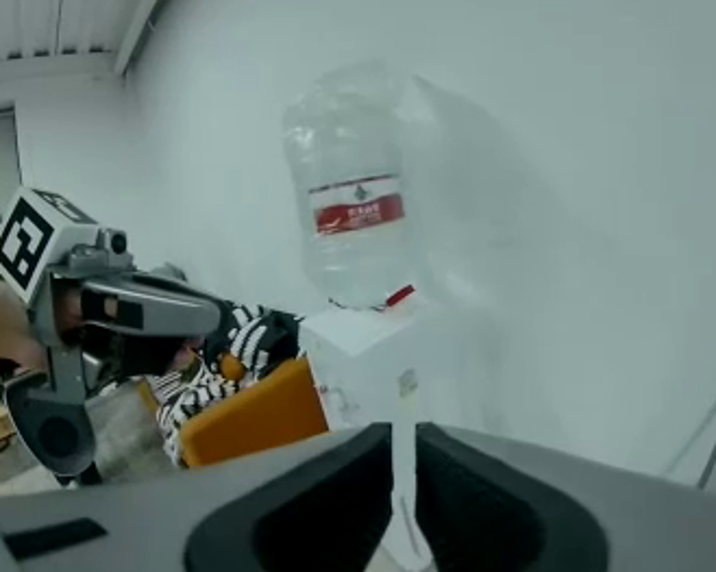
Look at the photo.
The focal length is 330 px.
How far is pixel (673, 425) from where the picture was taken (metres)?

0.583 metres.

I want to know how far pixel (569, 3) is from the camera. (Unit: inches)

18.0 inches.

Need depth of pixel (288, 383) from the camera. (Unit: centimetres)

127.8 centimetres.

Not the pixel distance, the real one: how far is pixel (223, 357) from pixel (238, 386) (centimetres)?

15.1 centimetres.

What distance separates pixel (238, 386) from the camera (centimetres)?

152.4 centimetres.

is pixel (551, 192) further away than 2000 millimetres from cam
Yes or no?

No.

